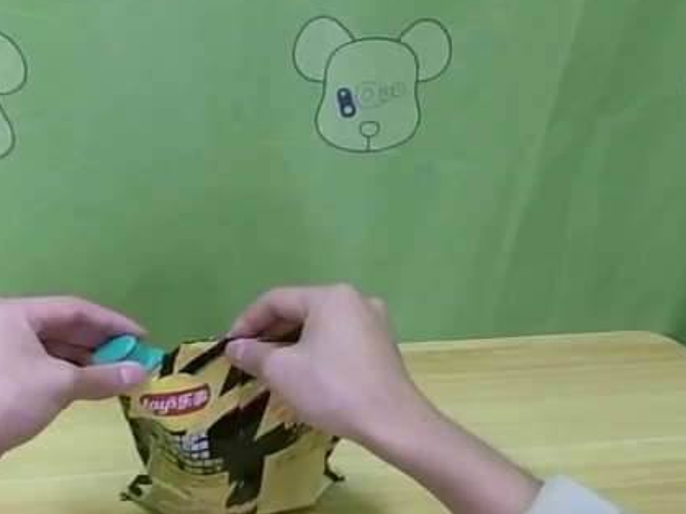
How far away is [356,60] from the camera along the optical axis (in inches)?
23.97

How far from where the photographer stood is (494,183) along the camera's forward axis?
0.700 meters

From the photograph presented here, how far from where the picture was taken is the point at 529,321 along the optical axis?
0.806 m

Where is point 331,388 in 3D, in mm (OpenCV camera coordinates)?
(-6, 71, 379)

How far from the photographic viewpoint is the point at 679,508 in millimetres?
629

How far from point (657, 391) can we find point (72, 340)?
543mm

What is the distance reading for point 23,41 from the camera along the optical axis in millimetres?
556

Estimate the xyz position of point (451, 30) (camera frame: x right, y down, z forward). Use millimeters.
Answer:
(79, -186, 612)

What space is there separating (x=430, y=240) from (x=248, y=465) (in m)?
0.307

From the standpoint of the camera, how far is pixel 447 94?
643 mm

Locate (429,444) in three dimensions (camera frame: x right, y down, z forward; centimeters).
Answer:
(3.9, 9.6, 36.0)

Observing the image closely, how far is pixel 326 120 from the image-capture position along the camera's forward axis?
0.631 m

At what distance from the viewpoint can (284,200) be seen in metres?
0.668

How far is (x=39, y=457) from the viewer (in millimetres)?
621
